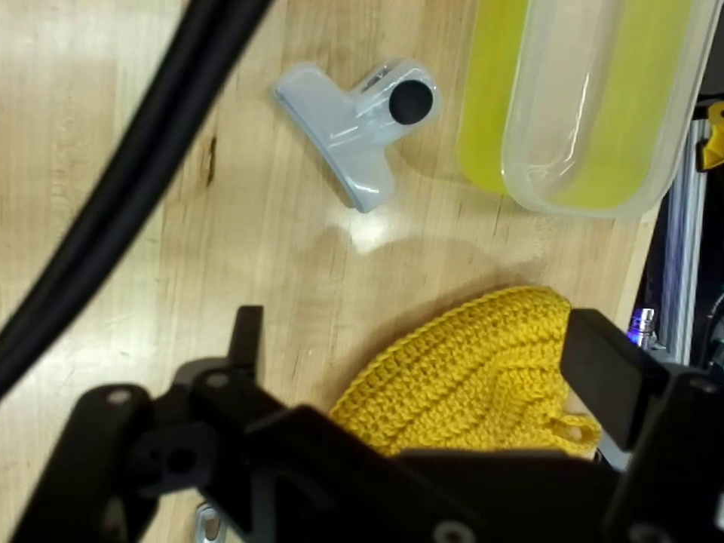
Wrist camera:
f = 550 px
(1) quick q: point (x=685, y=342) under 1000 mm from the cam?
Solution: Yes.
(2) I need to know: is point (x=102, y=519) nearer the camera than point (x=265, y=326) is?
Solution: Yes.
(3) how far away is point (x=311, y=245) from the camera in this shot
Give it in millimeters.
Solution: 314 mm.
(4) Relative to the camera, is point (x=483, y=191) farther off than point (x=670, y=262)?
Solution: No.
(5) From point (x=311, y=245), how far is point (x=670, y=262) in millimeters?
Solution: 553 mm.
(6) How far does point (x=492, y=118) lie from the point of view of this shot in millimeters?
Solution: 294 mm.
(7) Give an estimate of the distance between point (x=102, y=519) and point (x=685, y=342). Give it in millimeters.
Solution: 791 mm.
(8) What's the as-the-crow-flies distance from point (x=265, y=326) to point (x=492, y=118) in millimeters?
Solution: 166 mm.
